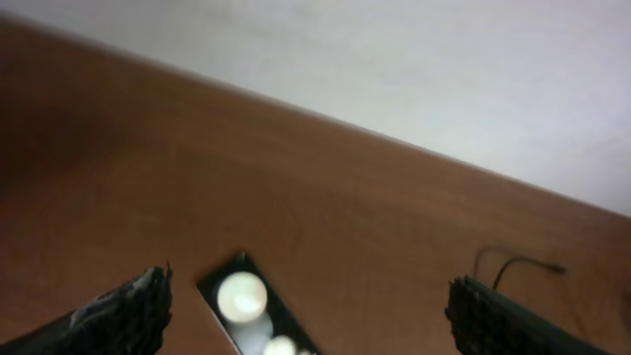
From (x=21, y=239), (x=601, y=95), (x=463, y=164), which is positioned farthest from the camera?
(x=463, y=164)

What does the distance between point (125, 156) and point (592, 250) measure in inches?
31.77

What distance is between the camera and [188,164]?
0.46m

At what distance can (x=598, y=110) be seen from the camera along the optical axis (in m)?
0.49

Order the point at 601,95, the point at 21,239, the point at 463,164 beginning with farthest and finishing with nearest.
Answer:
the point at 463,164
the point at 601,95
the point at 21,239

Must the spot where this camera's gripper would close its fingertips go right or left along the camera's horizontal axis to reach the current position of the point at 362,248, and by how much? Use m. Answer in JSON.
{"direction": "right", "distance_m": 0.066}

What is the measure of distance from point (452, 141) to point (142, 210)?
51.3 centimetres

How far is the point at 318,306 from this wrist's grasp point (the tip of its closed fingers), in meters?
0.33

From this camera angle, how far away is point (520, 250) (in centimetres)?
53.9

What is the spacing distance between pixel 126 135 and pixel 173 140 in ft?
0.20

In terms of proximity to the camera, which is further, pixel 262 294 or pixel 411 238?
pixel 411 238

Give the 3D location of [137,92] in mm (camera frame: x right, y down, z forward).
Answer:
(-282, -135, 501)

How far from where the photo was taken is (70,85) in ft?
1.56

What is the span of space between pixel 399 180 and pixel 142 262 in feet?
1.32

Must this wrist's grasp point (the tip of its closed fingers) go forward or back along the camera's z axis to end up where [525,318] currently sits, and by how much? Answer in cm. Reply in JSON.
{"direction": "back", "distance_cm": 2.6}

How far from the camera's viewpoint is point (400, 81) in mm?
504

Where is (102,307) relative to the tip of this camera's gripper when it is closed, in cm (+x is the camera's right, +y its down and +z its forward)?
(-5.0, -0.3, -2.0)

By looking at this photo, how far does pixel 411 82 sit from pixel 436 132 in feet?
0.39

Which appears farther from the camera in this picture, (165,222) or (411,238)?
(411,238)

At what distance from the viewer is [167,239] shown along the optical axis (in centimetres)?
38.9

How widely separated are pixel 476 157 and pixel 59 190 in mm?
657

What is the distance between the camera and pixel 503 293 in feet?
1.58

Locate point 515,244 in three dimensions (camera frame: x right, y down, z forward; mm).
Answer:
(341, 113, 545)

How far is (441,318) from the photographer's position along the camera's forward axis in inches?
16.97

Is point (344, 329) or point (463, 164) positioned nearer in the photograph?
point (344, 329)

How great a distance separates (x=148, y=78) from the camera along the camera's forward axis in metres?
0.52

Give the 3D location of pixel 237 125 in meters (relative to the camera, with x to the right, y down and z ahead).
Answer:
(-0.128, -0.085, 0.519)
